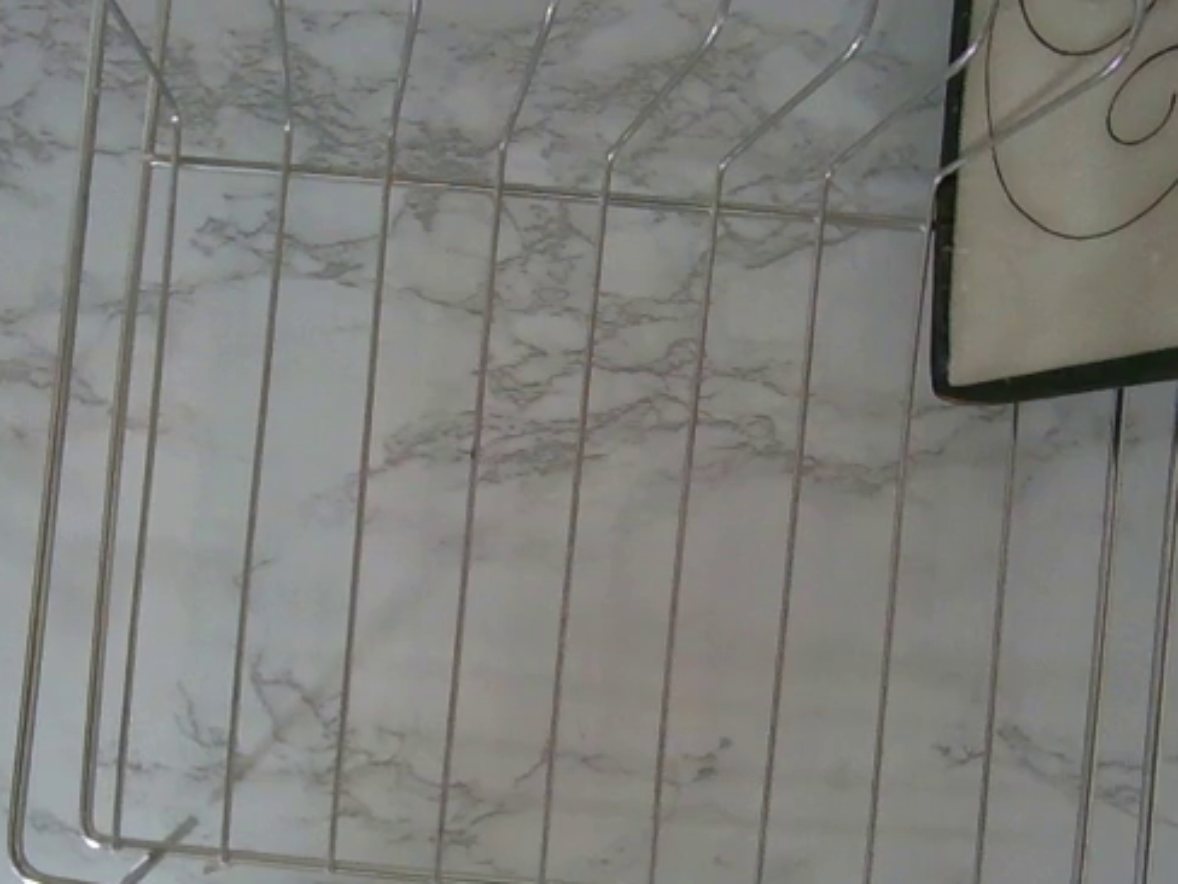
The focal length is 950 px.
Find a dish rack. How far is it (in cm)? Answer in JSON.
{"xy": [821, 206], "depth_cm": 28.3}
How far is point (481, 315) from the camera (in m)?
0.291
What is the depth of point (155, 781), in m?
0.292
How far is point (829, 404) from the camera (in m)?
0.289
